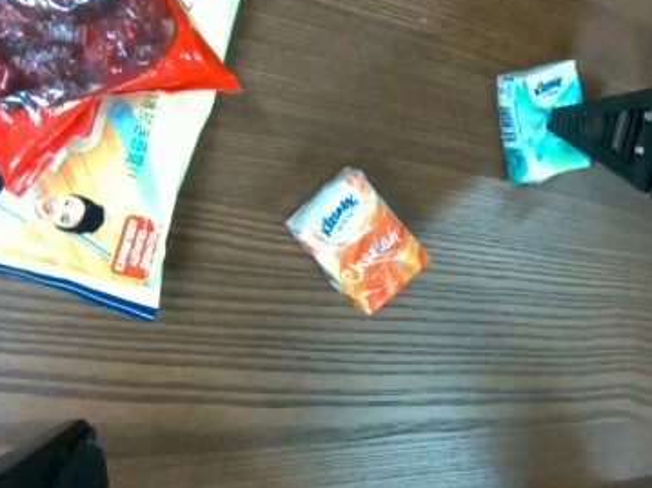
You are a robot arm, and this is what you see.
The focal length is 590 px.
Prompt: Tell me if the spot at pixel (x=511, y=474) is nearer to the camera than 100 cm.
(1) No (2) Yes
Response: (2) Yes

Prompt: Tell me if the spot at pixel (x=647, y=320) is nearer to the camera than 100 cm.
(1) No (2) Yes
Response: (2) Yes

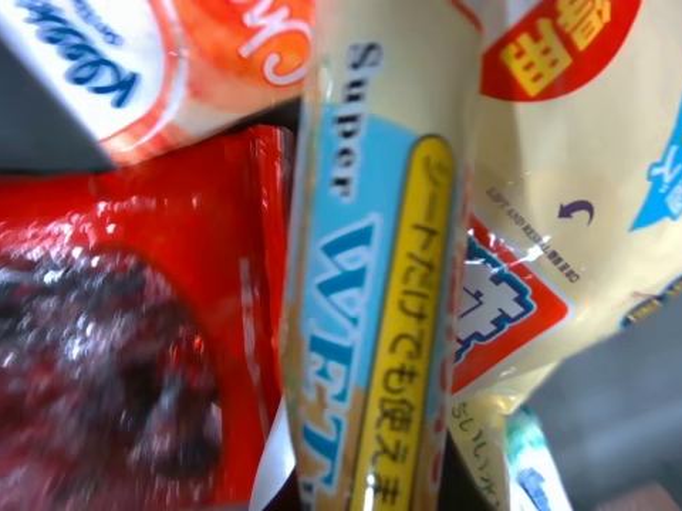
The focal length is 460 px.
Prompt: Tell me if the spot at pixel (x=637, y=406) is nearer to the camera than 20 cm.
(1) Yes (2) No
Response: (1) Yes

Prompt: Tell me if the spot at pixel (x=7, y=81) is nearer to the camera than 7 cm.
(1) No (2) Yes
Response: (1) No

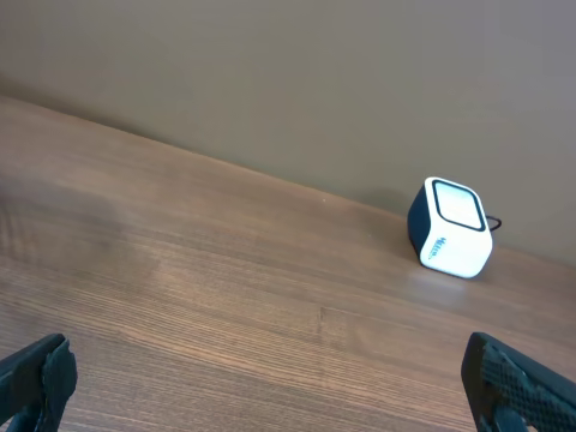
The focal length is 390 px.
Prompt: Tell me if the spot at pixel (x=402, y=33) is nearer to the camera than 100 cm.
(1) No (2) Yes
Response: (2) Yes

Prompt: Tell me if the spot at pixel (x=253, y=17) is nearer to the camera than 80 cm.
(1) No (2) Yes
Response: (2) Yes

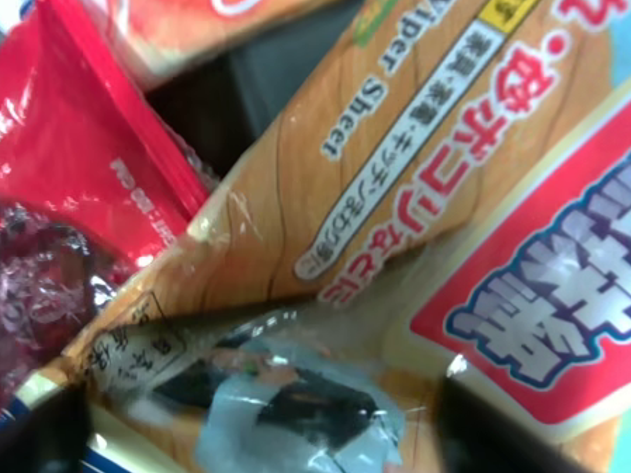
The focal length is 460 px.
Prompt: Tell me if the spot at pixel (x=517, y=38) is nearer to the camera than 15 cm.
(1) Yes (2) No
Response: (1) Yes

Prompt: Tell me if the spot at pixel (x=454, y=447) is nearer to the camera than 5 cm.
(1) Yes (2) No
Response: (2) No

